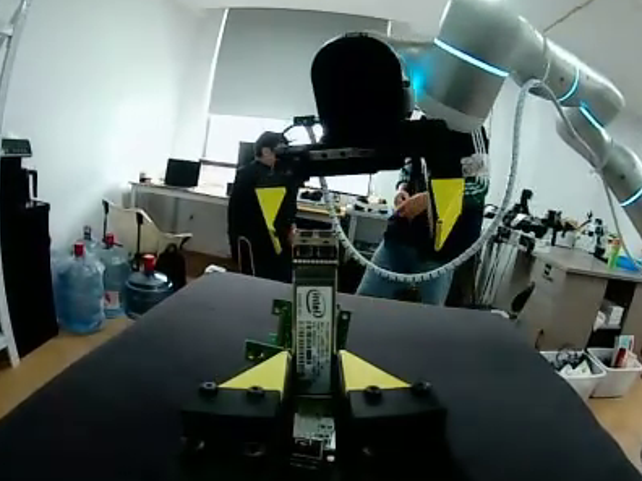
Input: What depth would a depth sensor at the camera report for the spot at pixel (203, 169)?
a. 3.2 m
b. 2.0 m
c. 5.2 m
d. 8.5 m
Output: a. 3.2 m
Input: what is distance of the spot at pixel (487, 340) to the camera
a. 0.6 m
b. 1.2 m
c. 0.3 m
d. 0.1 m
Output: a. 0.6 m
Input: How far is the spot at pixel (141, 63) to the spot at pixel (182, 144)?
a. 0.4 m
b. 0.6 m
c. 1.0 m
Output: c. 1.0 m
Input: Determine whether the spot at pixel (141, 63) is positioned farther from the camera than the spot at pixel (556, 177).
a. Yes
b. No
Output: b. No
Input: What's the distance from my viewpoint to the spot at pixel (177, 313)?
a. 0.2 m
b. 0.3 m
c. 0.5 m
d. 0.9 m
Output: c. 0.5 m
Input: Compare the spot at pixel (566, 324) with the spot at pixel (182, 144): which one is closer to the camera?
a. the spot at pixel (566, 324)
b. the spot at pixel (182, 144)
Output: a. the spot at pixel (566, 324)
